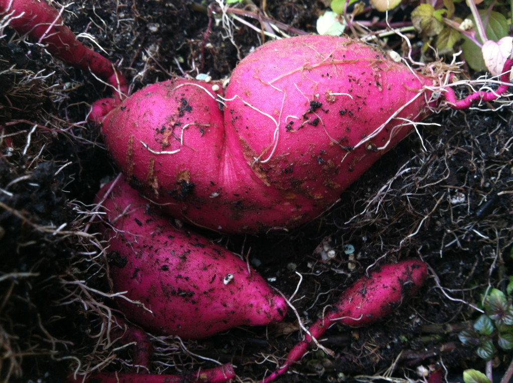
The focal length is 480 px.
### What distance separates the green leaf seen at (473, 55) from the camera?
The green leaf seen at (473, 55) appears at a camera distance of 0.262 m.

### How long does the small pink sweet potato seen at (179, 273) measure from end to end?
The real-world length of the small pink sweet potato seen at (179, 273) comes to approximately 0.104 m.

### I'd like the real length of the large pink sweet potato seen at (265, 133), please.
The longest visible dimension of the large pink sweet potato seen at (265, 133) is 0.147 m.

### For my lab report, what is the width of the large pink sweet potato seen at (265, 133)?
Measured across, the large pink sweet potato seen at (265, 133) comes to 0.082 m.

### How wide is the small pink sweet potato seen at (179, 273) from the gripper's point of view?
Edge to edge, the small pink sweet potato seen at (179, 273) spans 0.053 m.

